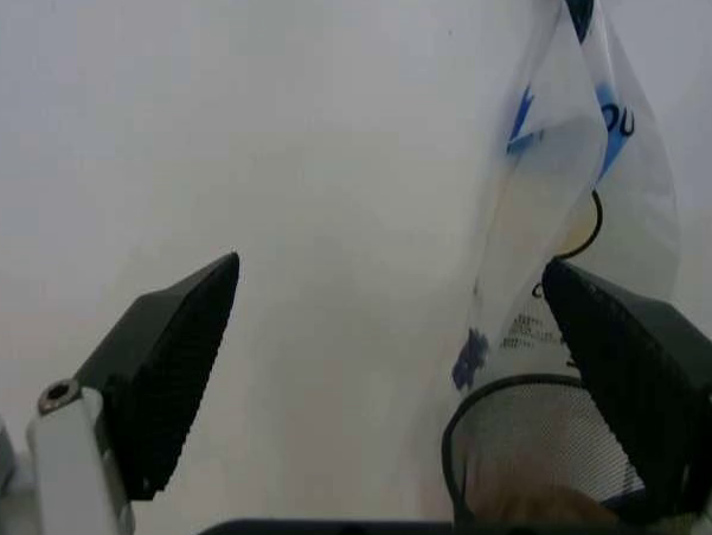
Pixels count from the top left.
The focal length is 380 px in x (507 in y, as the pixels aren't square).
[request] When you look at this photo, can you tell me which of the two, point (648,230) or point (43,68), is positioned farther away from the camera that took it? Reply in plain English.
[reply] Comparing how far point (648,230) and point (43,68) are from the camera, the farther is point (648,230).
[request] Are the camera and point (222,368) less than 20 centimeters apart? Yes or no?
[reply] no
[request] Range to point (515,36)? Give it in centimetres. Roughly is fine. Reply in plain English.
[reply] The scene depth at point (515,36) is 39 centimeters.
